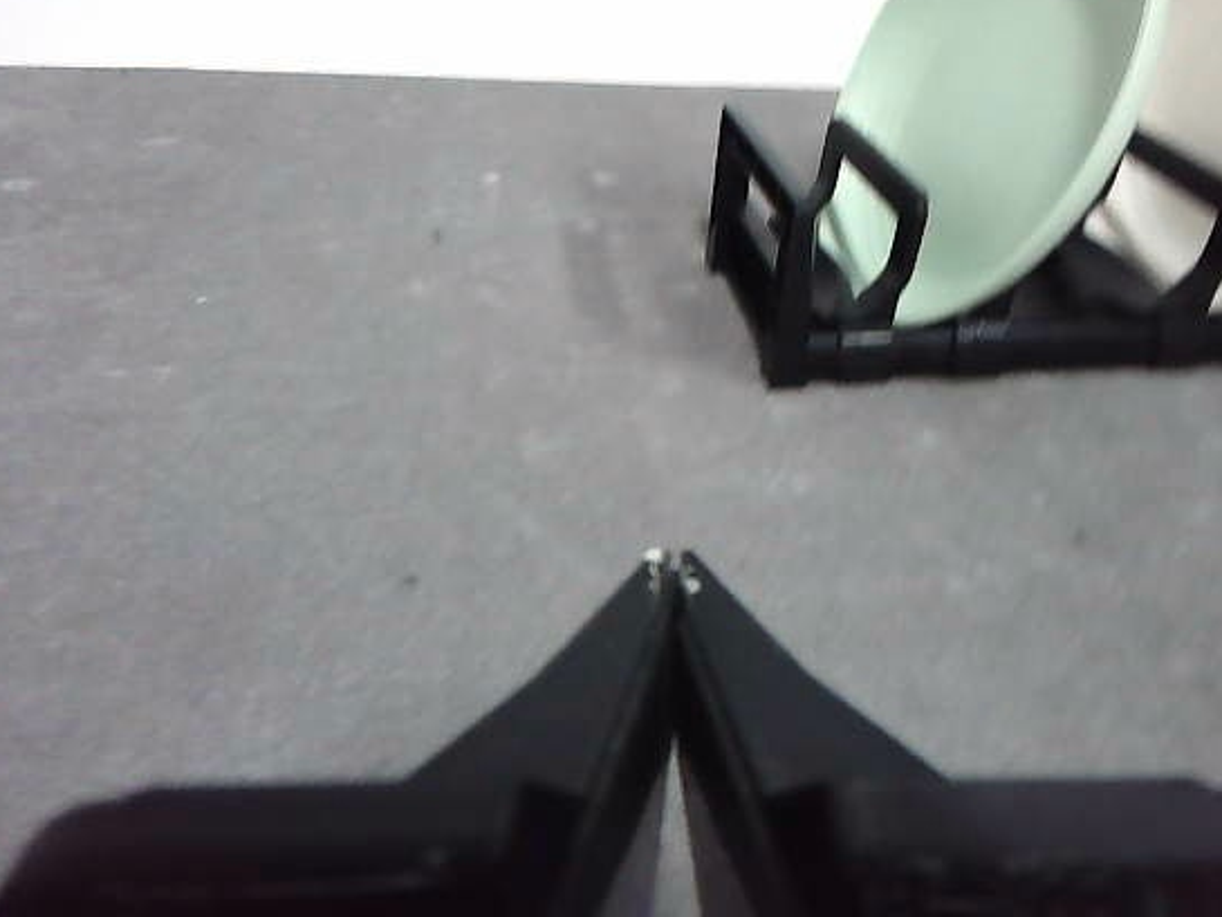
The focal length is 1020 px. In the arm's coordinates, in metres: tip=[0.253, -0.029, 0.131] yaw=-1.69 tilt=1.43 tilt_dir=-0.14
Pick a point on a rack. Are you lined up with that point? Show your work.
Rack: pixel (835, 290)
Spot straight below the gripper: below the image
Gap right in the image ≈ 0.078 m
Gap up in the image ≈ 0.289 m
Image right, in the arm's axes = (cos(yaw), sin(yaw)) = (cos(-1.69), sin(-1.69)) = (-0.119, -0.993)
Image up, in the arm's axes = (-sin(yaw), cos(yaw)) = (0.993, -0.119)
Move = gap right × image right + gap up × image up = 0.078 × (-0.119, -0.993) + 0.289 × (0.993, -0.119) = (0.278, -0.112) m
Target = tip + move = (0.253, -0.029) + (0.278, -0.112) = (0.531, -0.141) m
Length of the move = √(0.278² + (-0.112)²) = 0.300 m
Lined up (within 0.02 m)? 0.300 ≥ 0.02, so no
